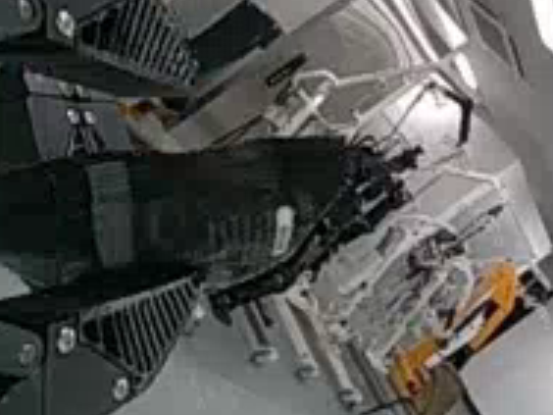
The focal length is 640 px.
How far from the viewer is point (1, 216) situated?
21.2 centimetres

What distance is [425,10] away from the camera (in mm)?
5883

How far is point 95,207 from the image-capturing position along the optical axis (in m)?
0.202

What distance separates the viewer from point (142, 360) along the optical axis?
0.616 feet

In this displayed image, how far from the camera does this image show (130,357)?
18.3cm

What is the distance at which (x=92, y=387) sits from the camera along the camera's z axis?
16.9 cm

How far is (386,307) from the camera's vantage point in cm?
508.2

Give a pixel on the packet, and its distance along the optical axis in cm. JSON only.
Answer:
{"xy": [183, 213], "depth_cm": 21.3}

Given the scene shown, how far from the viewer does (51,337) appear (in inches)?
6.17

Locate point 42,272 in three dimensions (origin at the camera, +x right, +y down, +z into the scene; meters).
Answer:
(-0.068, 0.019, 0.211)
